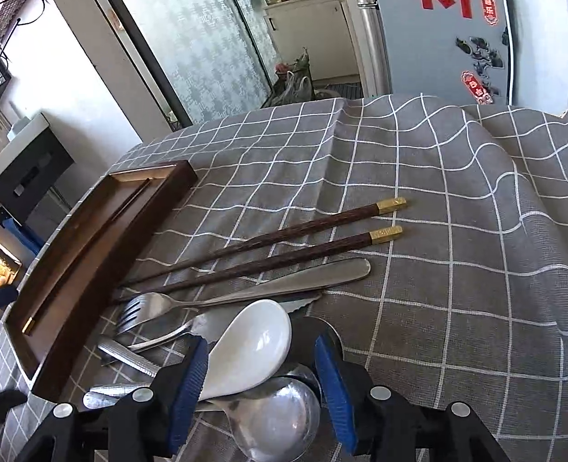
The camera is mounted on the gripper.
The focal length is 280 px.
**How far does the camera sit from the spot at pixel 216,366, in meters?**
About 0.131 m.

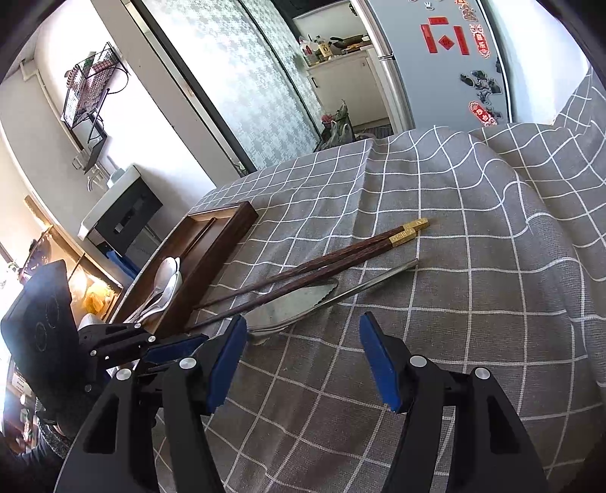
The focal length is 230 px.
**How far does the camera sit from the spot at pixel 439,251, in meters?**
About 0.150 m.

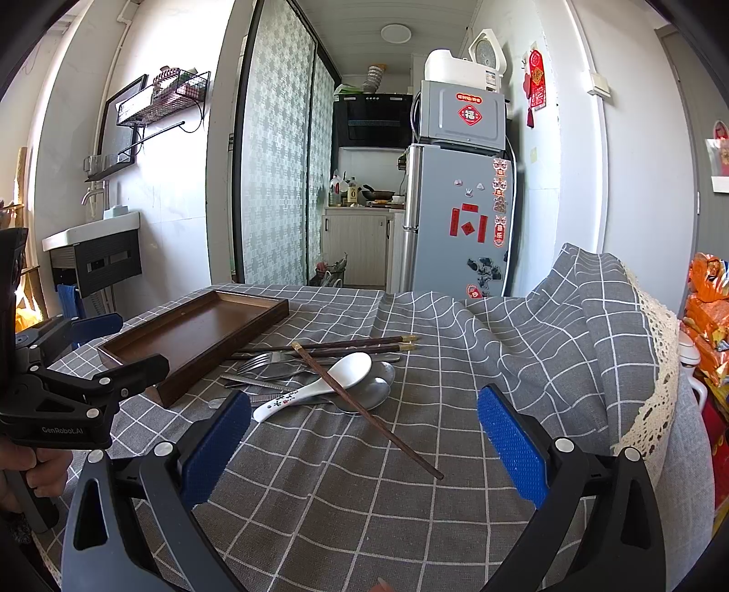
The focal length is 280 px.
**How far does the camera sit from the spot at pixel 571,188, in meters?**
About 0.604 m.

